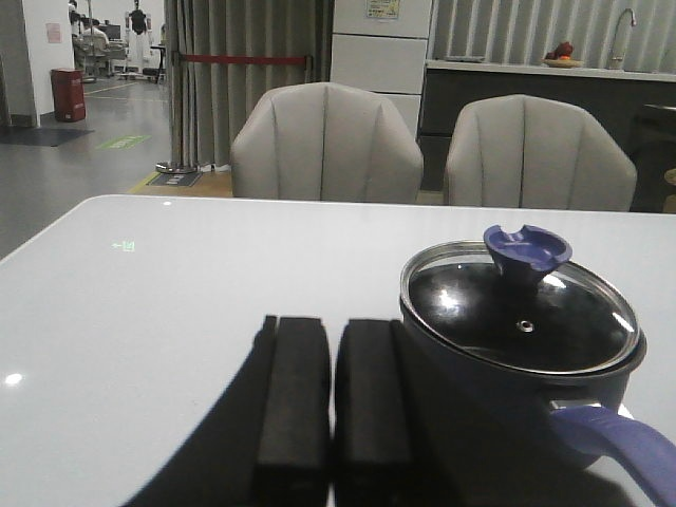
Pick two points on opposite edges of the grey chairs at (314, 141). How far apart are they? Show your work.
Actual span ≈ 44.7 cm
Edges: (234, 138), (417, 145)
Apparent span = √((417 − 234)² + (145 − 138)²) = 183 px
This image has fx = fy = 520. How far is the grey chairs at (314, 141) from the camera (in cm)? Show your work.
Distance = focal length × actual span / apparent span = 520 × 44.7 / 183 = 127.0 cm
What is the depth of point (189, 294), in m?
0.560
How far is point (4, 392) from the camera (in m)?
0.396
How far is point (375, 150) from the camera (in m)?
1.323
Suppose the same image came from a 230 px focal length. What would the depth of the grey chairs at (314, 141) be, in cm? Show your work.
Distance = focal length × actual span / apparent span = 230 × 44.7 / 183 = 56.2 cm
